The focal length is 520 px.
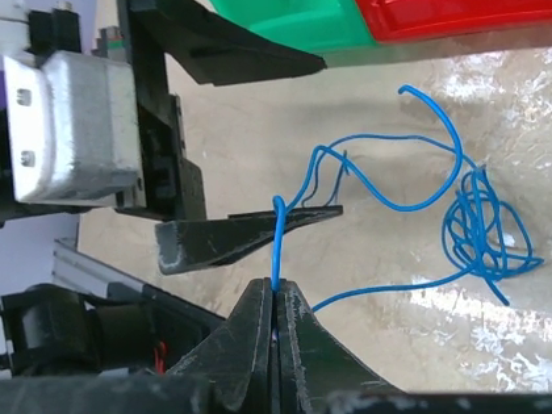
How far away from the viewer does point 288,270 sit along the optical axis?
0.40 m

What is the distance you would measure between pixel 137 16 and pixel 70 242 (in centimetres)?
58.7

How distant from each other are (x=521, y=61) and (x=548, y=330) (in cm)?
14.2

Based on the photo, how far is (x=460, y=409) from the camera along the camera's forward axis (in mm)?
32

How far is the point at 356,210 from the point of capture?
0.35 metres

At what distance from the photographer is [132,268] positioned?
589 millimetres

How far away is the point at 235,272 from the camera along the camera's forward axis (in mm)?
448

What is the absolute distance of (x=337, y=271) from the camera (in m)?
0.36

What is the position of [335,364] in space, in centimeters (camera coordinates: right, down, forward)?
(1.0, 2.6, 8.3)

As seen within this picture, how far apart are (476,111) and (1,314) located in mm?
394

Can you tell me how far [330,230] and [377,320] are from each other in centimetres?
7.2

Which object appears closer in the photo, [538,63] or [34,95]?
[34,95]

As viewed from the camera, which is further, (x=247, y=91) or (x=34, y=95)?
(x=247, y=91)

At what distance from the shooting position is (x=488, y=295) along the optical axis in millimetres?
282

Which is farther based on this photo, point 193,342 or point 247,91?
point 193,342

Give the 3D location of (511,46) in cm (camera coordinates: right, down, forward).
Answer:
(12.8, -8.7, 28.0)

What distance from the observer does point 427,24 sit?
11.08 inches

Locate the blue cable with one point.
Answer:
(481, 235)
